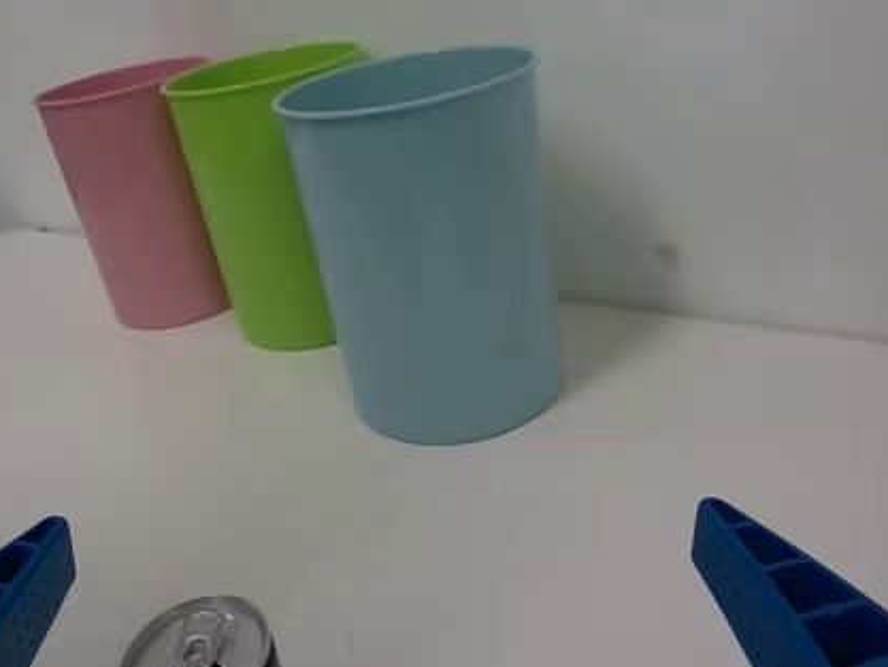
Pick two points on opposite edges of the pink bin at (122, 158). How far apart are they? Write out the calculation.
True span ≈ 26.2 cm
Edge pixels: (118, 70), (168, 325)
Apparent span = √((168 - 118)² + (325 - 70)²) = 260 px
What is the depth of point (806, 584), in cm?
12.0
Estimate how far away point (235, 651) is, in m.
0.283
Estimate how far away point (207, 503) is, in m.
0.532
